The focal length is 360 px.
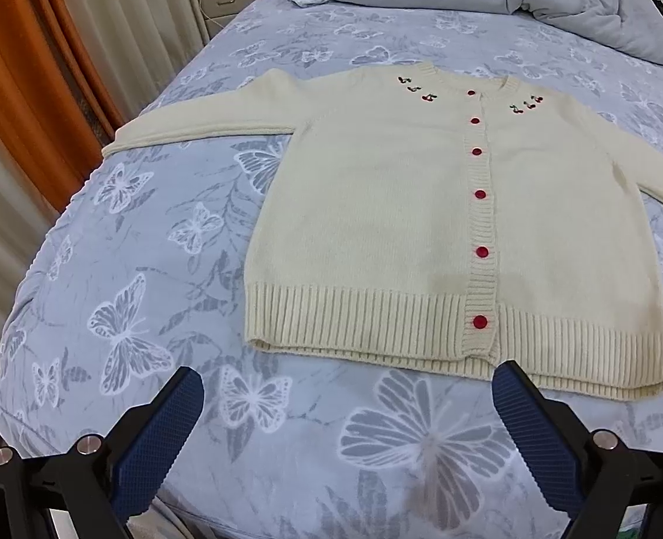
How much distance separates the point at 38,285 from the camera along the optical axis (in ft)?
1.356

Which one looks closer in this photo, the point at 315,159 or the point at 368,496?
the point at 368,496

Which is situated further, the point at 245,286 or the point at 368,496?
the point at 245,286

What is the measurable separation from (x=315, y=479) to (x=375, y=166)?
0.358 metres

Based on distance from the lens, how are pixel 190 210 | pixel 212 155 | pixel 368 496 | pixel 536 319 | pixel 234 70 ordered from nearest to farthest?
1. pixel 368 496
2. pixel 536 319
3. pixel 190 210
4. pixel 212 155
5. pixel 234 70

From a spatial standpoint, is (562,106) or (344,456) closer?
(344,456)

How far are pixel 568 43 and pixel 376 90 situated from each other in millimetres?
669

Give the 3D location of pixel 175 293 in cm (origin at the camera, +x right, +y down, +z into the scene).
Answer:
(-17.1, 2.7, 37.0)

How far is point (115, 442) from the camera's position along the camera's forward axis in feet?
0.225

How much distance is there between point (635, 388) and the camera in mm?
243

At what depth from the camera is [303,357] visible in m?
0.320

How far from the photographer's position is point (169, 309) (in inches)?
14.15

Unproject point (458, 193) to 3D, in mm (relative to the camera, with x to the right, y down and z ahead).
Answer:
(150, -90, 404)

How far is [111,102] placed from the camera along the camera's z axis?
105.7 cm

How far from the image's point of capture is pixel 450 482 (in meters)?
0.244

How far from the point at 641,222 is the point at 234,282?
0.517 metres

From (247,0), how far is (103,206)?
5.283ft

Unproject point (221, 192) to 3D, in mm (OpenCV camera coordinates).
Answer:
(-143, -99, 448)

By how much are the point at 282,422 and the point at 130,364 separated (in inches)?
6.87

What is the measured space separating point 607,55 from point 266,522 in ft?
4.055

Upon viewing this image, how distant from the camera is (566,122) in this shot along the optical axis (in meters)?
0.474

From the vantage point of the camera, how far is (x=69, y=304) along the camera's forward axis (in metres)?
0.379

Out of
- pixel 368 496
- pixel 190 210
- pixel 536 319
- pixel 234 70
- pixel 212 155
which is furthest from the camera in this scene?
pixel 234 70
